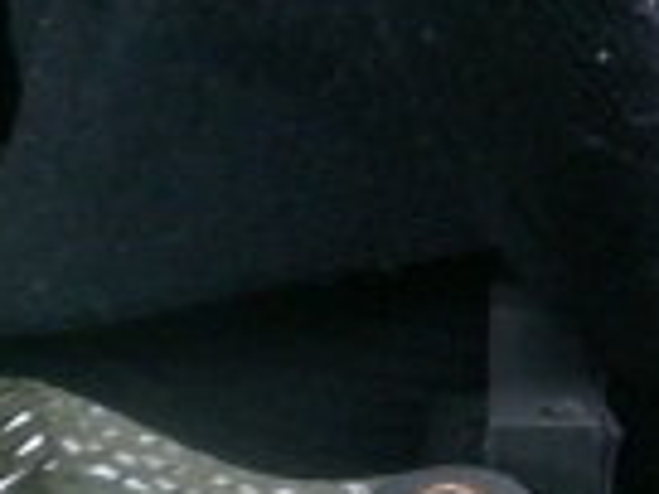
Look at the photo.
depth from camera for the point at <113, 41>
In inches, please. No need to be exact. About 5 inches
How far is the point at <419, 215> from me, looking through this camera (inches)? No need to be exact. About 4 inches
What's the distance between the point at <520, 307> and the point at <210, 50> (inches)? No need to be exact. About 2 inches
i need the depth for the point at <520, 307>
In inches, please. No need to be exact. About 4 inches
Find which of the point at <31, 365> and the point at <205, 2> lies farther from the camera. The point at <31, 365>
Tell me if the point at <549, 84> is beyond 1.4 inches from the camera. Yes or no? Yes
